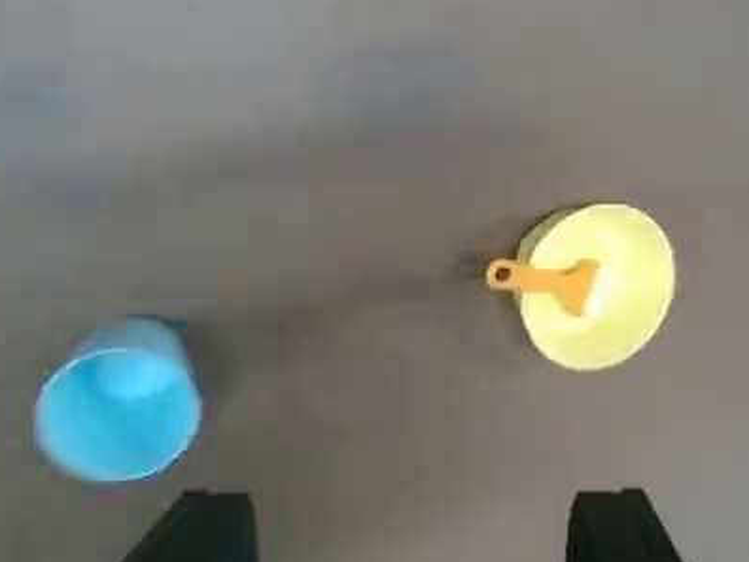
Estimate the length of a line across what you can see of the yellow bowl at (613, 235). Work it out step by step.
Actual size: about 11.6 cm
Opposite edges: (596, 205), (596, 368)
Size in the image = 368 - 205 = 163 px
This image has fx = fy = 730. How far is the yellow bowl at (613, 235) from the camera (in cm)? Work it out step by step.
Distance = focal length * actual size / size in the image = 730 * 11.6 / 163 = 52.0 cm
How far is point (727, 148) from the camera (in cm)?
55.9
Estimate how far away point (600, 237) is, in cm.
54.0
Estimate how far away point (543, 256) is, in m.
0.527
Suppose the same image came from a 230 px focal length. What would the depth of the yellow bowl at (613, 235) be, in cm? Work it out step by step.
Distance = focal length * actual size / size in the image = 230 * 11.6 / 163 = 16.4 cm
